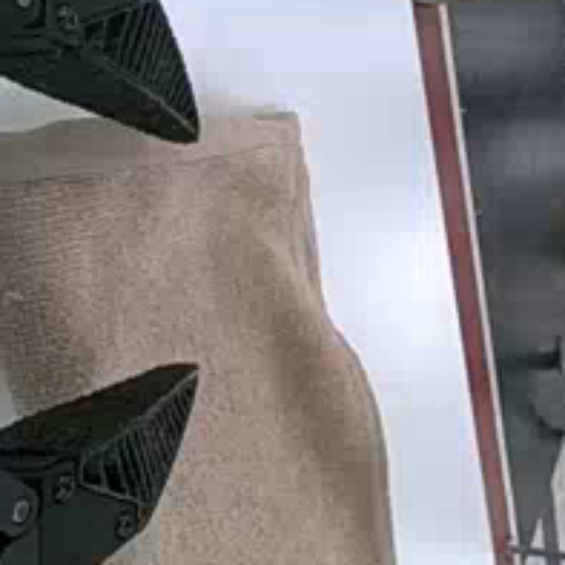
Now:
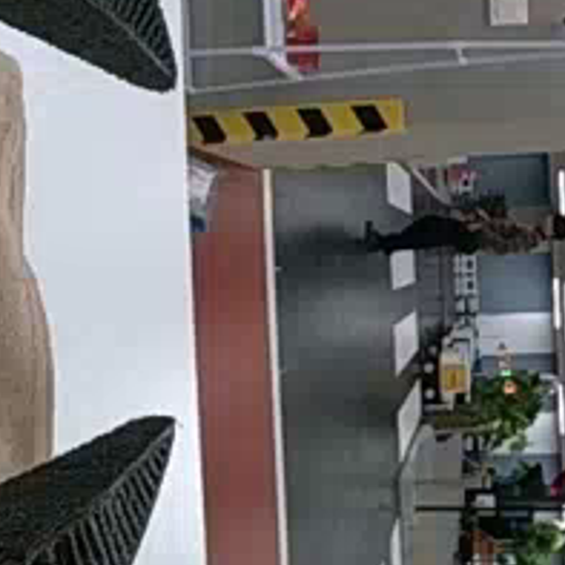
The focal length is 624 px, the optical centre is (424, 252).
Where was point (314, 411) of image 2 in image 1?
[509, 250]
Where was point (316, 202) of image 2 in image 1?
[495, 33]
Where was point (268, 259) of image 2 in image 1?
[453, 102]
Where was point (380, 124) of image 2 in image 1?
out of view
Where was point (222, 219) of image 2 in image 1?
hidden
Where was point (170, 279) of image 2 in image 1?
[414, 137]
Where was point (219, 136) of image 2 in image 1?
out of view
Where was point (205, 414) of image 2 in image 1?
hidden
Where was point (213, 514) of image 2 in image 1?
hidden
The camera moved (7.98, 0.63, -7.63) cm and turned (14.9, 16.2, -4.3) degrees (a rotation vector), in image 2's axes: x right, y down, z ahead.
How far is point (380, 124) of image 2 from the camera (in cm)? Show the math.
Match in image 1: out of view, so can't triangulate
Depth by eye ≈ 209.6 cm
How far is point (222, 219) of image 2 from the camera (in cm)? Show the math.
Match in image 1: hidden, so can't triangulate
Depth by eye ≈ 260.4 cm
